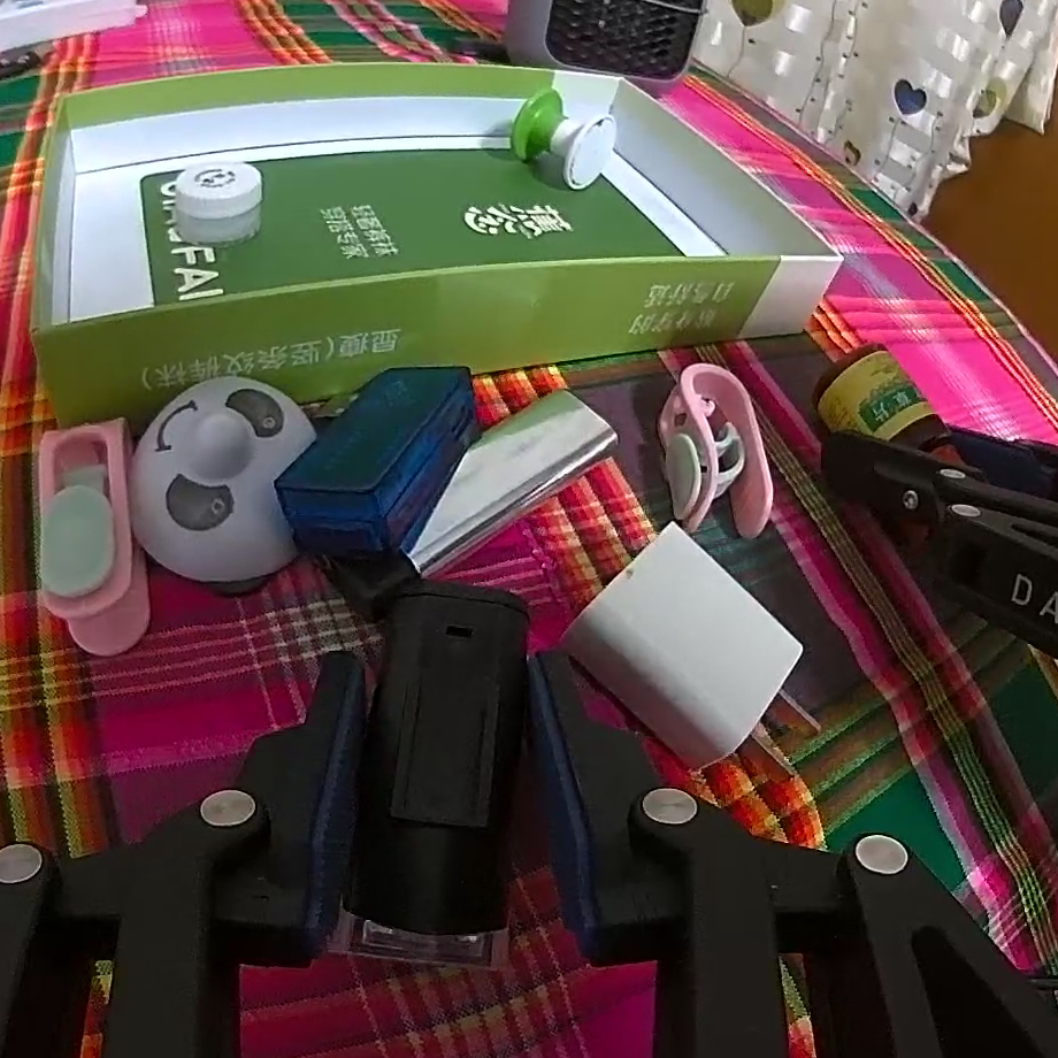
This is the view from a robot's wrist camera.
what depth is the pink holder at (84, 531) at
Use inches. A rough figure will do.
Somewhere near 4 in.

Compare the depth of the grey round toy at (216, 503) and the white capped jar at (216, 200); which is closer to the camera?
The grey round toy is in front.

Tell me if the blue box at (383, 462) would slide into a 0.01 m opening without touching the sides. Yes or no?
No

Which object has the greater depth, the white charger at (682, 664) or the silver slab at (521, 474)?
Looks like the silver slab.

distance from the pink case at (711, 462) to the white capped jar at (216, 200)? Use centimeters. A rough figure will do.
Close to 15 cm.

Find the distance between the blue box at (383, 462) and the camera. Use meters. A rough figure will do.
Close to 0.13 m.

